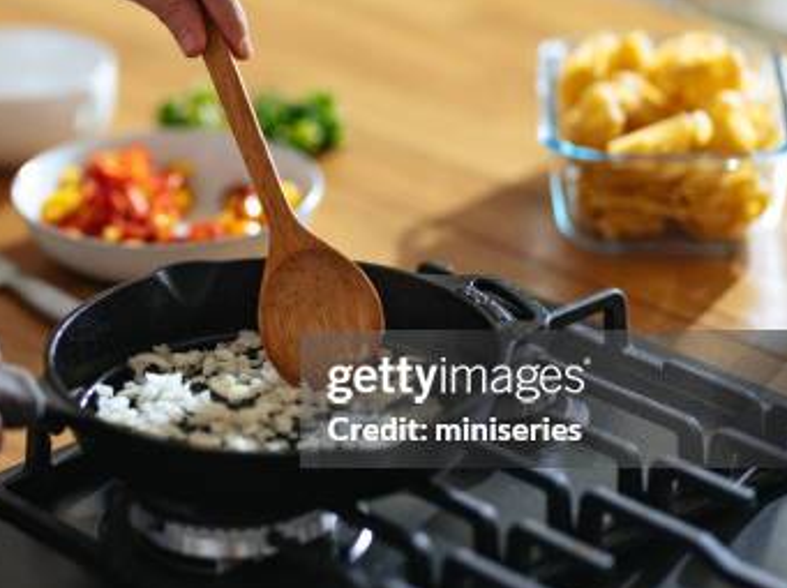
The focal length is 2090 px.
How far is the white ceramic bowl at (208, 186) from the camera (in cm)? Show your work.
Edges: (24, 223), (324, 176)
Actual span ≈ 25.6 cm
Span in the image = √((324 - 24)² + (223 - 176)²) = 304 px
Depth = focal length · actual span / span in the image = 2090 · 25.6 / 304 = 176.0 cm
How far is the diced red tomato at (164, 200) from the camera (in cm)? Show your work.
Edges: (41, 203), (261, 205)
Actual span ≈ 18.1 cm
Span in the image = √((261 - 41)² + (205 - 203)²) = 220 px
Depth = focal length · actual span / span in the image = 2090 · 18.1 / 220 = 171.9 cm
